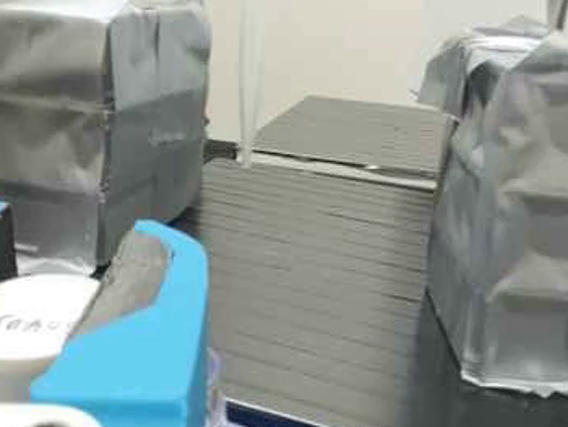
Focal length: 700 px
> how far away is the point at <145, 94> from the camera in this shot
Approximately 32.2 centimetres.
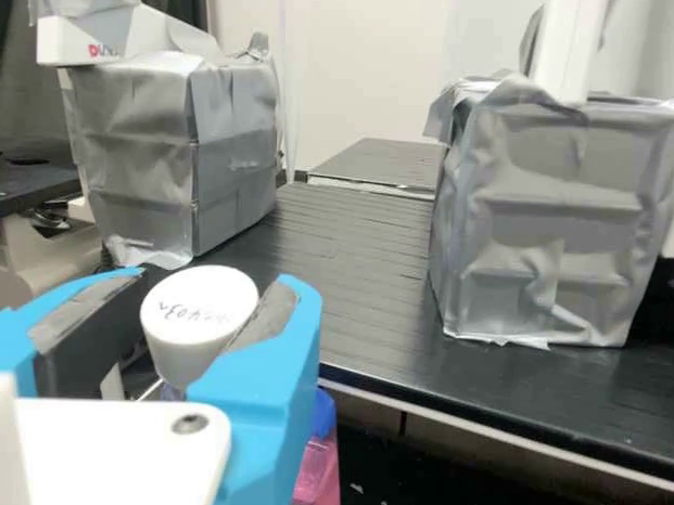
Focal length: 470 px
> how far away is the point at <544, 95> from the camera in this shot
Approximately 18.8 centimetres.
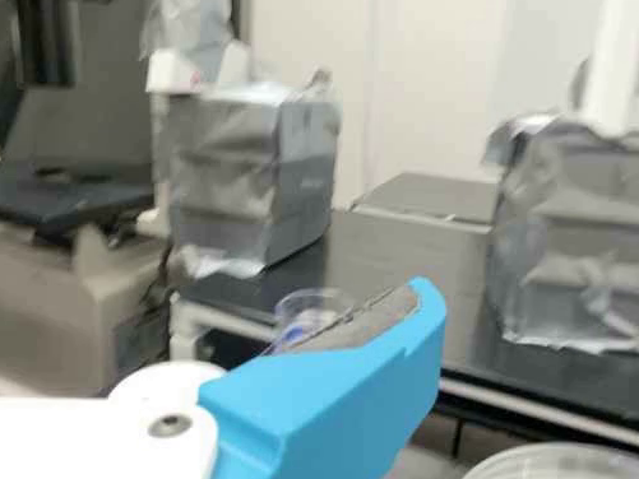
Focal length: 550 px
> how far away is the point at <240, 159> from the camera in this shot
Approximately 36.8 centimetres.
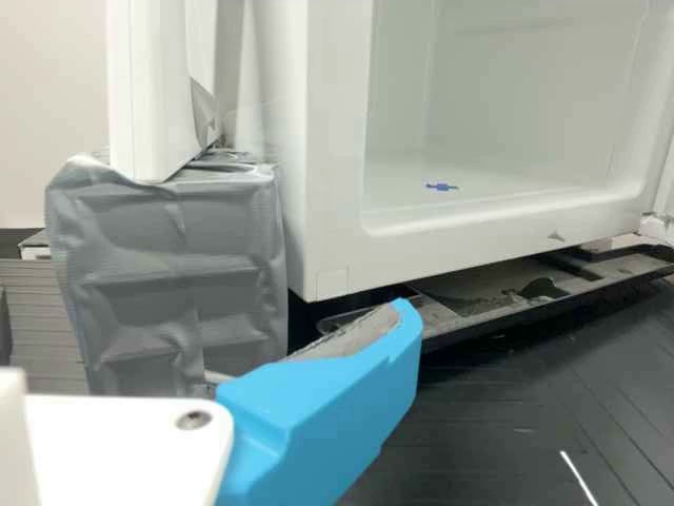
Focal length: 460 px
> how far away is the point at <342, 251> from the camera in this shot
Approximately 24.2 centimetres.
